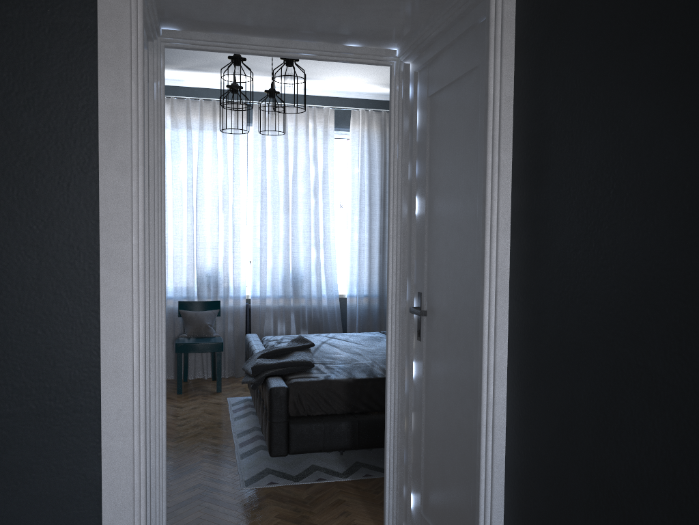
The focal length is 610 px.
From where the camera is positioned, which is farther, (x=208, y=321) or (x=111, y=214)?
(x=208, y=321)

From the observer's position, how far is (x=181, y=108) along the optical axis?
19.5ft

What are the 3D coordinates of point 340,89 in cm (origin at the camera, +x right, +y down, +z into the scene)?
(-10, -193, 639)

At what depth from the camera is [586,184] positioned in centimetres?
143

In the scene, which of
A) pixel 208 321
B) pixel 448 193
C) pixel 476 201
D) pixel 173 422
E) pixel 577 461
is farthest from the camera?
pixel 208 321

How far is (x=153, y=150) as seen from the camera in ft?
7.99

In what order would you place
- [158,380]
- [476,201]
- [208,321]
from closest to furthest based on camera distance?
[476,201] < [158,380] < [208,321]

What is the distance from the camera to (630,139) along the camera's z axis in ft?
4.22

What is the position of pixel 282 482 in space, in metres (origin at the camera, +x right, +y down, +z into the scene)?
(-0.39, 1.21, 3.48)

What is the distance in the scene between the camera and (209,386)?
227 inches

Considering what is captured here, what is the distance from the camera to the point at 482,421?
72.1 inches

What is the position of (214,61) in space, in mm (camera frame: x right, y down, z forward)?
(-1217, -1896, 5464)

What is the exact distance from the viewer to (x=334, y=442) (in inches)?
139

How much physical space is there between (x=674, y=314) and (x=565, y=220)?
1.37 feet

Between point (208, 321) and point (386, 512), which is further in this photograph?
point (208, 321)

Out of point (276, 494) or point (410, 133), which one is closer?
point (410, 133)

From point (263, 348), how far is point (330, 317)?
5.50ft

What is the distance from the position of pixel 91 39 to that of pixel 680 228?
1429mm

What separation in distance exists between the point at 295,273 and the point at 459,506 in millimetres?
4201

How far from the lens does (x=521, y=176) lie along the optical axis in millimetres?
1728

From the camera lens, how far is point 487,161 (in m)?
1.80

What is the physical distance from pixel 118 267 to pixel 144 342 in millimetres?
208

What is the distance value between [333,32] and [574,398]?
1.71m
